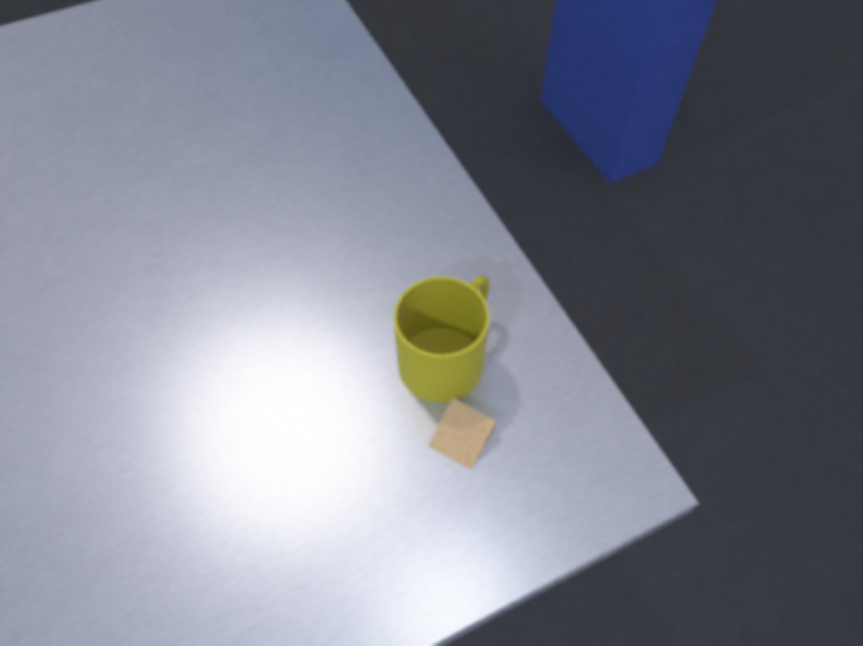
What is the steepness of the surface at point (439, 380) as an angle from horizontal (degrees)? 90
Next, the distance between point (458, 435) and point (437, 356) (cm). 10
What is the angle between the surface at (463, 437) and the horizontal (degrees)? 25
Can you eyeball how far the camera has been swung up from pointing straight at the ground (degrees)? 32
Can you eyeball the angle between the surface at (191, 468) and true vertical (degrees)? 90
